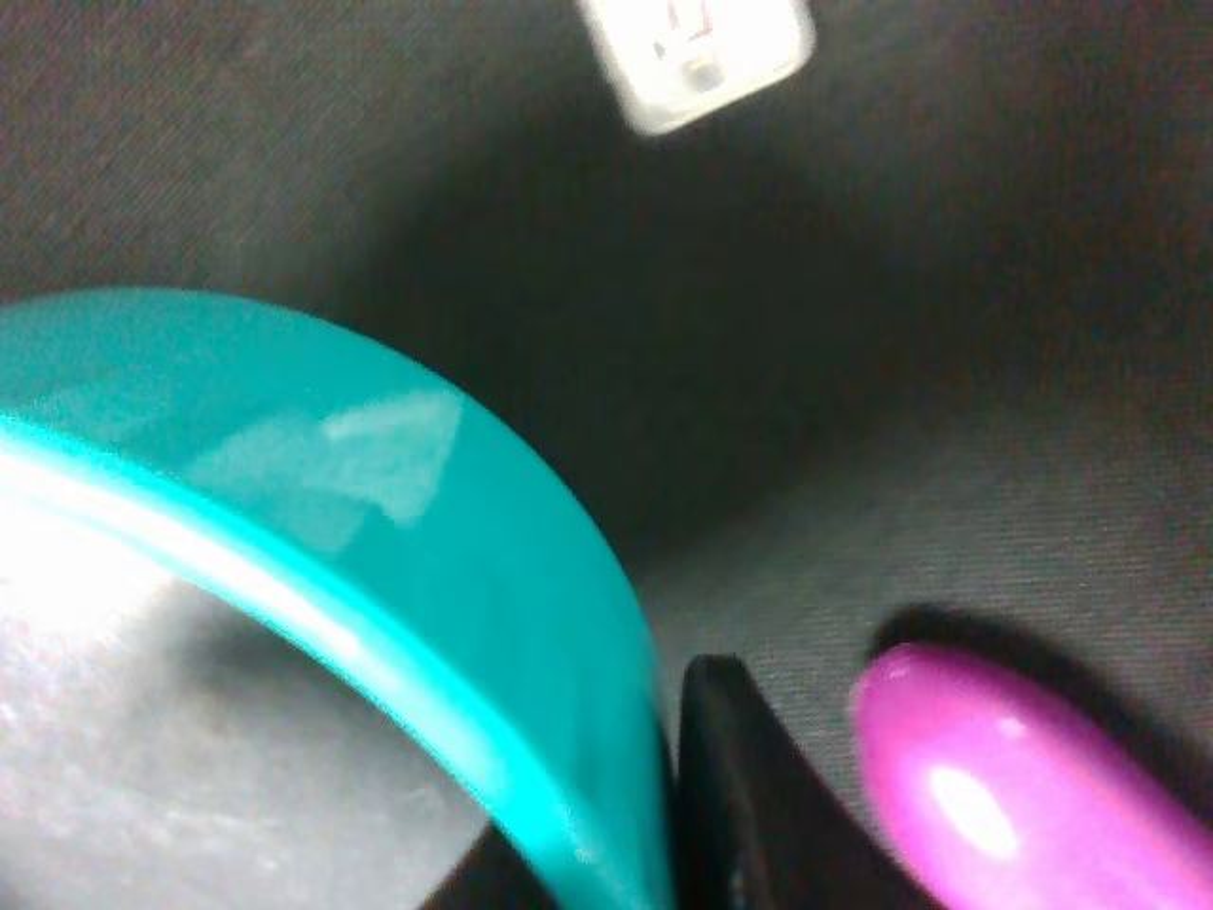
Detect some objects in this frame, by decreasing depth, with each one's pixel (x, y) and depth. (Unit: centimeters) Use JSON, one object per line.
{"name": "purple plastic object", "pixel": [992, 791], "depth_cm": 23.7}
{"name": "white plastic object", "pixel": [669, 63], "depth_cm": 23.3}

